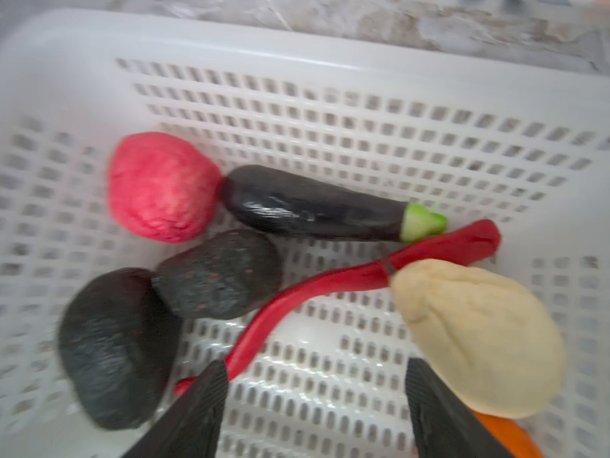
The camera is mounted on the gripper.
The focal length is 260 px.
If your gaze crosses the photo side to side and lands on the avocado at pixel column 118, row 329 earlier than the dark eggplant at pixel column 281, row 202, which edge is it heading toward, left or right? right
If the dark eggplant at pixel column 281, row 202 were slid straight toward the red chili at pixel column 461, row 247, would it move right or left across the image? right
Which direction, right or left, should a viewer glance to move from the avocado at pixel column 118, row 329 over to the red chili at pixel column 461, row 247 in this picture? right
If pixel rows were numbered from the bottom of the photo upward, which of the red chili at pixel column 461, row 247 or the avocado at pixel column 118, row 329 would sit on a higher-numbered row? the red chili
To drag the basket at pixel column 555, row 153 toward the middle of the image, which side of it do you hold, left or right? left
